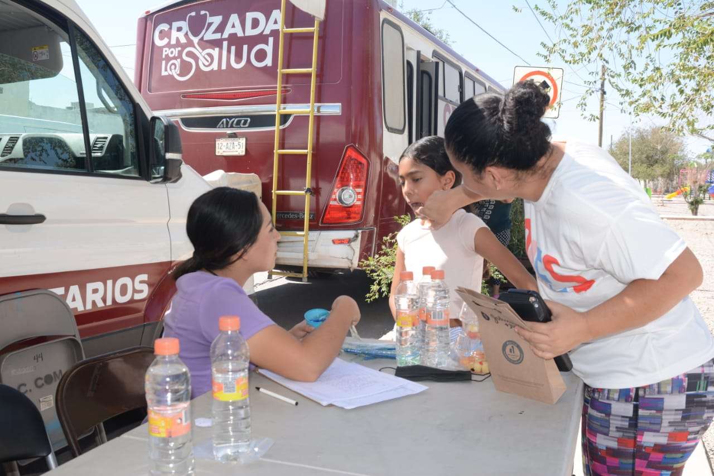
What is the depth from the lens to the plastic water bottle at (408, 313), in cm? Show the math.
Edge pixels: (404, 271), (408, 365)
Real span parallel to the image plane ~ 36.1 cm
Span in pixels = sqrt((408 - 404)**2 + (365 - 271)**2) = 94 px
Focal length ~ 610 px
Depth = focal length * real span / span in pixels = 610 * 36.1 / 94 = 234.3 cm
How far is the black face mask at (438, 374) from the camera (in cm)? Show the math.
Edge pixels: (394, 372), (471, 374)
Real span parallel to the image plane ~ 26.4 cm
Span in pixels = sqrt((471 - 394)**2 + (374 - 372)**2) = 77 px
Depth = focal length * real span / span in pixels = 610 * 26.4 / 77 = 209.1 cm
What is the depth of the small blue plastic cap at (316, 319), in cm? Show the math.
Edge pixels: (303, 315), (329, 315)
Real span parallel to the image plane ~ 10.2 cm
Span in pixels = 329 - 303 = 26 px
Depth = focal length * real span / span in pixels = 610 * 10.2 / 26 = 239.3 cm
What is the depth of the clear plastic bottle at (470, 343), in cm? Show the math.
Edge pixels: (464, 302), (480, 375)
Real span parallel to the image plane ~ 28.4 cm
Span in pixels = sqrt((480 - 464)**2 + (375 - 302)**2) = 75 px
Depth = focal length * real span / span in pixels = 610 * 28.4 / 75 = 231.0 cm
